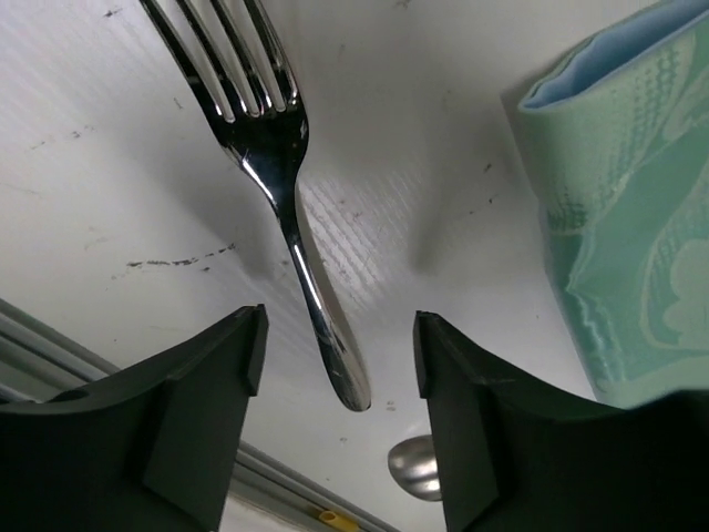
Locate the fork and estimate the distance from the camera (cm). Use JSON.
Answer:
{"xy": [283, 187], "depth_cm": 12.9}

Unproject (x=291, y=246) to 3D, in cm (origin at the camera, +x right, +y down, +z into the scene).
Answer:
(-2.1, -0.8, 14.3)

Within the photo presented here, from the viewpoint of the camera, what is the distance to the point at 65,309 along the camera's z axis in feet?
0.54

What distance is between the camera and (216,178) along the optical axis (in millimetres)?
128

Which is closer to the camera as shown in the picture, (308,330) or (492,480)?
(492,480)

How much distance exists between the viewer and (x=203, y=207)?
0.14 metres

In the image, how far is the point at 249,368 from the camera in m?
0.13

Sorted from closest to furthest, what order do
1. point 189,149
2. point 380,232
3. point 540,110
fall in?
point 540,110 → point 189,149 → point 380,232

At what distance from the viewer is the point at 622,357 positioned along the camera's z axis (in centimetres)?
17.4

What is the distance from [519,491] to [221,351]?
2.86 inches

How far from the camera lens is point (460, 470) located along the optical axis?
0.09 m

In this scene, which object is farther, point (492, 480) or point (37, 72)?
point (37, 72)

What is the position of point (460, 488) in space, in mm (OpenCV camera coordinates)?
(21, 44, 87)

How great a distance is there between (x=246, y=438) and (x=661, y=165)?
0.715ft

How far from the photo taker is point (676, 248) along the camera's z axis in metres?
0.14

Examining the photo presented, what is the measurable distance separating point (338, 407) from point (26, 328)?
0.14 meters

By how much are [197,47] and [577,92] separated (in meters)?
0.09

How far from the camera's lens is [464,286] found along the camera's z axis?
0.526 feet
